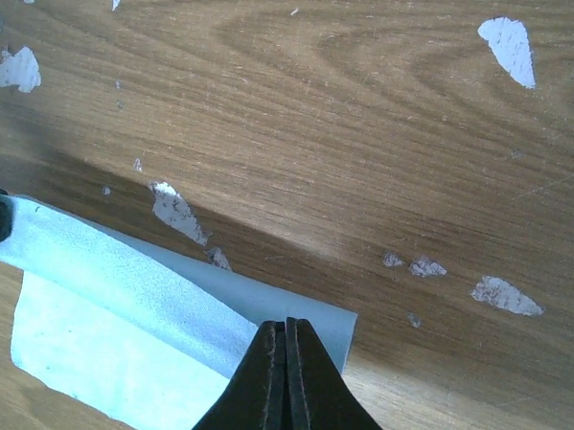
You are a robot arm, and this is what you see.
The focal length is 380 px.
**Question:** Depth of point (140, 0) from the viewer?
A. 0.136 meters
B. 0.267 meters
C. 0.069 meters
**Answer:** A

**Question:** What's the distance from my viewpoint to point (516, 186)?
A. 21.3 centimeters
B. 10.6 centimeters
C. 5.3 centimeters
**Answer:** B

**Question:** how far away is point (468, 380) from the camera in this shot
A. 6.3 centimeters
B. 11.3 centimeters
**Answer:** B

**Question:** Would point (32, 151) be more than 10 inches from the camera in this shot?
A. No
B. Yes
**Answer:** A

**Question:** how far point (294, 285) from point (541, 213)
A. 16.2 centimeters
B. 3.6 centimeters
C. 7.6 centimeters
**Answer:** C

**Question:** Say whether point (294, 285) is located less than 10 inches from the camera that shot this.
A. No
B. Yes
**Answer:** B

